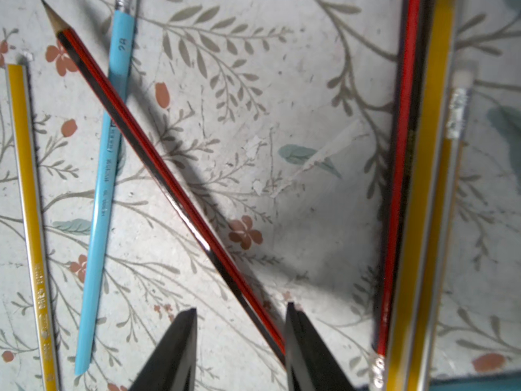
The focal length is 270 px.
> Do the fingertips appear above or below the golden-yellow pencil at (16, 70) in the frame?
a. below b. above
a
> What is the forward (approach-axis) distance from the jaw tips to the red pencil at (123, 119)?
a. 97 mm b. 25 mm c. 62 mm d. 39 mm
d
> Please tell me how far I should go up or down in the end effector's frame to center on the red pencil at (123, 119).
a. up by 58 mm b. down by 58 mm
a
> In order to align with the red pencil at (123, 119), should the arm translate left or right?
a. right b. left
b
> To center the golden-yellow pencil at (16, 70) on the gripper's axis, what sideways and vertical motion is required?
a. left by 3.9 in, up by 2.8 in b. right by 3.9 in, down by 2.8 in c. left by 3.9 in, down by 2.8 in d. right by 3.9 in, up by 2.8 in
a
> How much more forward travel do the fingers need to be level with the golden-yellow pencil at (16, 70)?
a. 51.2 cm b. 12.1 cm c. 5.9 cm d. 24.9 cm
c
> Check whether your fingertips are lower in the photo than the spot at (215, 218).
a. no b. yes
b
